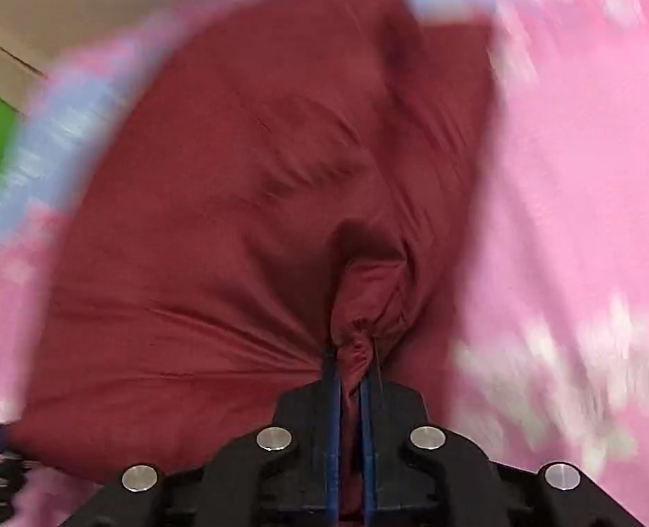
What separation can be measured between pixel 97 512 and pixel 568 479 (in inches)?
3.25

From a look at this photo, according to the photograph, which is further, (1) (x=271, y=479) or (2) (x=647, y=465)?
(2) (x=647, y=465)

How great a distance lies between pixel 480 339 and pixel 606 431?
0.064 metres

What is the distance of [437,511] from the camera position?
0.064m

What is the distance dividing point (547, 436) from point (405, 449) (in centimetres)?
9.0

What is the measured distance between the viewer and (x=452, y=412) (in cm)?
15.3

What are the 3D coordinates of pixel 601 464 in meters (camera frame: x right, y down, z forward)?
(0.096, 0.073, 0.117)

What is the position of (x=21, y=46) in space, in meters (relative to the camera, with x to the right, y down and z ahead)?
(-0.564, -0.382, 0.565)

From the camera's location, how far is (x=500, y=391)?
0.488 feet

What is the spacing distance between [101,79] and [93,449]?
0.630 m

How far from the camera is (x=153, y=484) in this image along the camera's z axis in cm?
6.6

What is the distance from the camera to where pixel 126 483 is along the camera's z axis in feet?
0.214

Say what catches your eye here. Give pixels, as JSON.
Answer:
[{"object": "jacket", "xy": [239, 211]}]

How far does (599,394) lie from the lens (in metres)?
0.131

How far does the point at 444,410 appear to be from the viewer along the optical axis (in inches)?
6.04

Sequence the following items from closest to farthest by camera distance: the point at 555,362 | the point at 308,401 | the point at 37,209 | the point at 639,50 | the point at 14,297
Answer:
the point at 308,401
the point at 555,362
the point at 639,50
the point at 14,297
the point at 37,209

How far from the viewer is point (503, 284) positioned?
0.173 meters

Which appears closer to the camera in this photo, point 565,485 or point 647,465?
point 565,485
